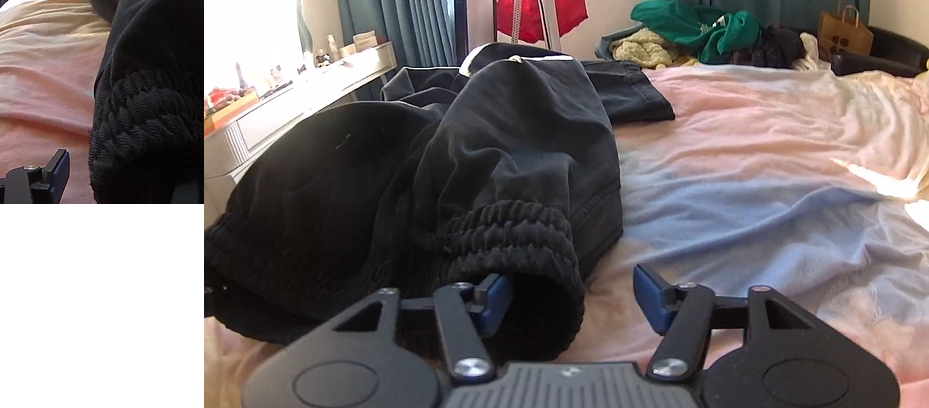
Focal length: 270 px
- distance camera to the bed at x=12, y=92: 315 mm
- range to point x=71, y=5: 479 mm
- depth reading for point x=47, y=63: 359 mm
